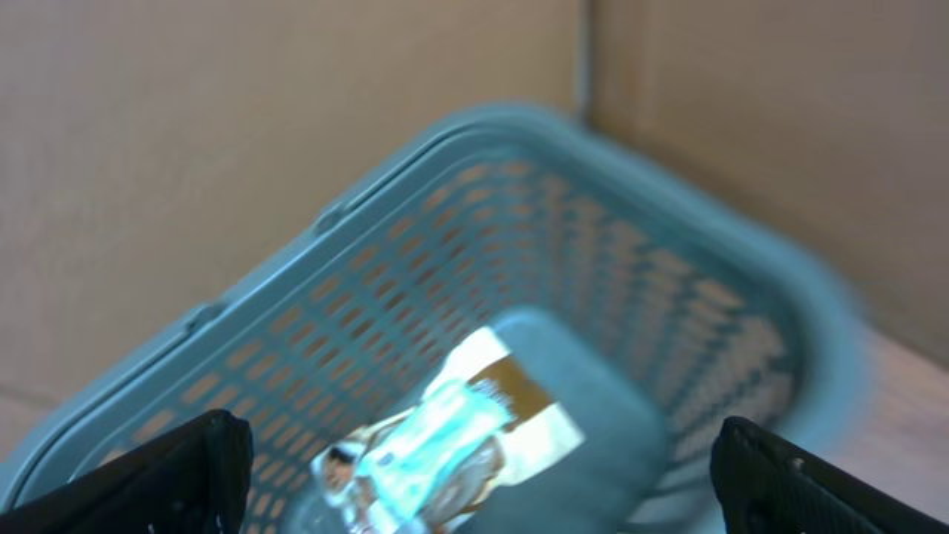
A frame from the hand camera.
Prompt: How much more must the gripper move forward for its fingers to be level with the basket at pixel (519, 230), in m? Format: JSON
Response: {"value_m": 0.34}

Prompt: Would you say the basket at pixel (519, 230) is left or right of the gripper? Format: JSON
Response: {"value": "right"}

